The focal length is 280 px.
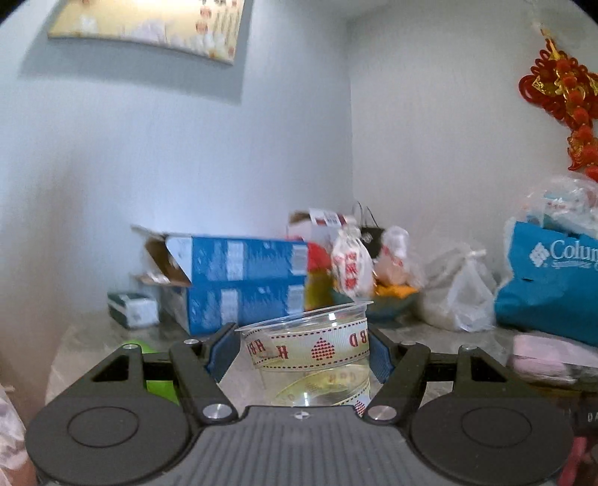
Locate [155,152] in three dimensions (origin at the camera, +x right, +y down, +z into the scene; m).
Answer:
(-0.402, -0.320, 0.667)

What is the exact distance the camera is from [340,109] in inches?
45.84

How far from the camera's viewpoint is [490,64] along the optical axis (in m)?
0.697

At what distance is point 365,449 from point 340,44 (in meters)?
1.683

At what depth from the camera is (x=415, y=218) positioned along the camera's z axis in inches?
40.49

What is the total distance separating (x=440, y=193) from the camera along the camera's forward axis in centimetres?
94.6

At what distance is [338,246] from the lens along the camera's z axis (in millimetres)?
708

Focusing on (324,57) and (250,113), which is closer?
(250,113)

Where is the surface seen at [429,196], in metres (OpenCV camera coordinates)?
(0.512, -0.272, 0.979)

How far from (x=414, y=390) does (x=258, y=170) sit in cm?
92.4

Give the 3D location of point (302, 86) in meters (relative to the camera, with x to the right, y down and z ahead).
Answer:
(0.019, -0.757, 1.008)

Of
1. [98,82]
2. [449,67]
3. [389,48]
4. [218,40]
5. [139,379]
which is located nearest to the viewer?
[139,379]

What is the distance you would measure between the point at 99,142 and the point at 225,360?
75.8cm

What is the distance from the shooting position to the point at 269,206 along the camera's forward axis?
0.945 meters

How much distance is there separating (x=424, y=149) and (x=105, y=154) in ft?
3.655

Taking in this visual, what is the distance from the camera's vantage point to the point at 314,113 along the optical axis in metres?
1.061

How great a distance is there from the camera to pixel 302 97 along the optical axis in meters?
1.009

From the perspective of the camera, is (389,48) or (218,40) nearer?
(218,40)

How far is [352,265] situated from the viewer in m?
0.660

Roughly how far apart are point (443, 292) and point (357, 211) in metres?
0.666

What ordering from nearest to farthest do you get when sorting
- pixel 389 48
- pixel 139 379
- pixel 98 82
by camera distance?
pixel 139 379 < pixel 98 82 < pixel 389 48

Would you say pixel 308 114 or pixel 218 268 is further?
pixel 308 114

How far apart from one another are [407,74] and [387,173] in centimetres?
50.4
